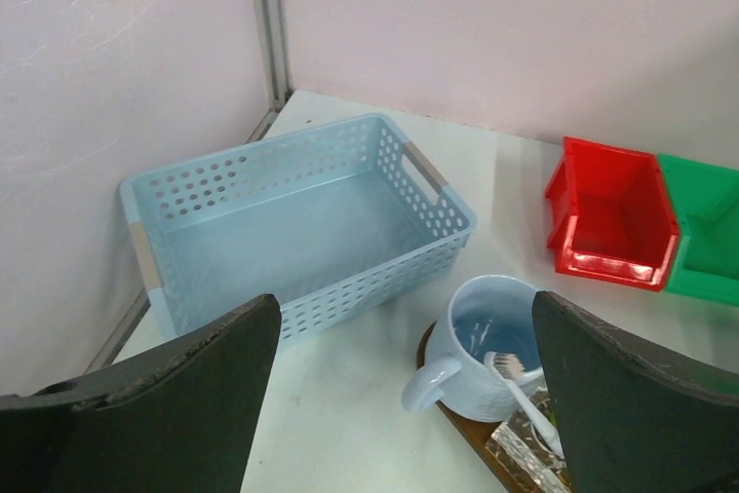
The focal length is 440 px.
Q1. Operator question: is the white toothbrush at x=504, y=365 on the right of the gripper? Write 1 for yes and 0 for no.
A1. 1

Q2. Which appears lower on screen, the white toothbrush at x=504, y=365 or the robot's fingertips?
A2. the white toothbrush at x=504, y=365

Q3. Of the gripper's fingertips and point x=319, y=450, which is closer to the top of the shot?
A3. the gripper's fingertips

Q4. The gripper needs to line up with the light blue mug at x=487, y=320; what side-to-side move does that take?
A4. 73 millimeters to the right

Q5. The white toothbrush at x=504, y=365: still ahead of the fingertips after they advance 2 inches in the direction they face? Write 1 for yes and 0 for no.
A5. 0

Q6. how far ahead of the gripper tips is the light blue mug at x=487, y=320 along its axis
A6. about 129 millimeters

